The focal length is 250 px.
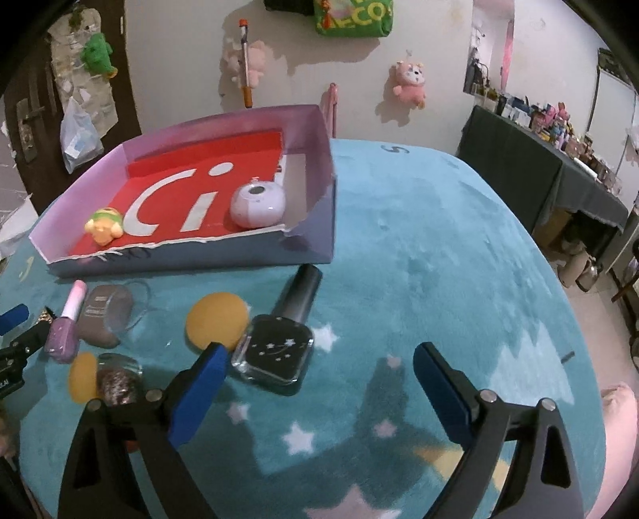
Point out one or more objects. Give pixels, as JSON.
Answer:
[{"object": "studded metal cylinder", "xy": [47, 315]}, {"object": "glittery ball", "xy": [117, 385]}, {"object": "yellow stone", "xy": [83, 381]}, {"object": "clear lid", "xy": [133, 308]}, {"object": "brown case", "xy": [99, 318]}]

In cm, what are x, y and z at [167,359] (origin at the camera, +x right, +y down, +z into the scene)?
(-9.4, 5.0, 12.3)

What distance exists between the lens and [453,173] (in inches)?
11.21

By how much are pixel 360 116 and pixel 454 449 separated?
4.260 ft

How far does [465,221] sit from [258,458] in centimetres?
25.6

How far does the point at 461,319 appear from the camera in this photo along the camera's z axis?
14.1 cm

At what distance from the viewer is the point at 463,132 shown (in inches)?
40.71

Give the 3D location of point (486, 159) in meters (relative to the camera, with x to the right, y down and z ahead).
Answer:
(0.831, -0.587, 0.909)

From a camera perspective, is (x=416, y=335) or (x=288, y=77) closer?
(x=416, y=335)

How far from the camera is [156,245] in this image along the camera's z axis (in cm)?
13.1

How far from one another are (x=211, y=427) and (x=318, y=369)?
0.067 meters

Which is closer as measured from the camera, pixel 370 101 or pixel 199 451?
pixel 199 451

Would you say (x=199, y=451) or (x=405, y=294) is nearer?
(x=199, y=451)

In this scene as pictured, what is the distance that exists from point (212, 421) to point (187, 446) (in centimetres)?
2.2

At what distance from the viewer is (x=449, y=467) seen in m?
0.083

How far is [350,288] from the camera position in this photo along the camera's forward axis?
0.159 metres

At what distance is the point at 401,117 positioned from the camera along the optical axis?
1013 millimetres

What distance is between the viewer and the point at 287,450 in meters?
0.096
